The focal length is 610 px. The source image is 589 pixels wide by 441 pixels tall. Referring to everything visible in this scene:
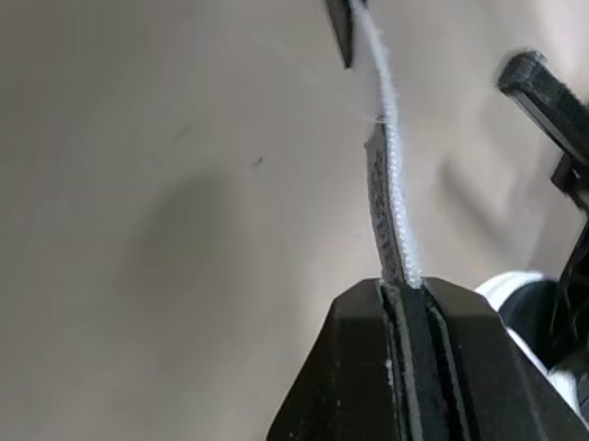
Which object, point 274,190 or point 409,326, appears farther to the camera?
point 274,190

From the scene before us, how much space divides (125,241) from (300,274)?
45mm

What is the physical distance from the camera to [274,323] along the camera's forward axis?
13.5 centimetres

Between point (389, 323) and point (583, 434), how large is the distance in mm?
25

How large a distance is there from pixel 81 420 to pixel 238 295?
40mm

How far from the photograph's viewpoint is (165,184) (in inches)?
4.85

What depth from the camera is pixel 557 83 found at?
167 mm

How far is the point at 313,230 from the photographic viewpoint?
14.9cm

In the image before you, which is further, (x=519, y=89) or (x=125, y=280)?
(x=519, y=89)

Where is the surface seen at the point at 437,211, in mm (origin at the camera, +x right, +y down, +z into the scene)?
(45, -3, 189)

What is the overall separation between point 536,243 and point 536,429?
19.1cm

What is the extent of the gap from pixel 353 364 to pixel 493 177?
17.0cm

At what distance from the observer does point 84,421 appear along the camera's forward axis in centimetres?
10.2

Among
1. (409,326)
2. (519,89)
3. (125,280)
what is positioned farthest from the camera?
(519,89)

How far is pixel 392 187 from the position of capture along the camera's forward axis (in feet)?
0.328

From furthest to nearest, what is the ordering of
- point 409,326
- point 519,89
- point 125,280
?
point 519,89 → point 125,280 → point 409,326

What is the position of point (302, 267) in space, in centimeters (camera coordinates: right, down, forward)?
(0.2, 1.1, 14.4)

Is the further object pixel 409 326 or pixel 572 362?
pixel 572 362

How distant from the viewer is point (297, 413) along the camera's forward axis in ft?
0.214

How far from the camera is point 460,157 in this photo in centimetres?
20.6

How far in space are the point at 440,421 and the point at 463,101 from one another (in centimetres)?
17.3

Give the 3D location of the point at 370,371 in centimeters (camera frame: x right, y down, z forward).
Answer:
(0.8, 1.6, 6.5)

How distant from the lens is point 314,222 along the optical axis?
0.150 m
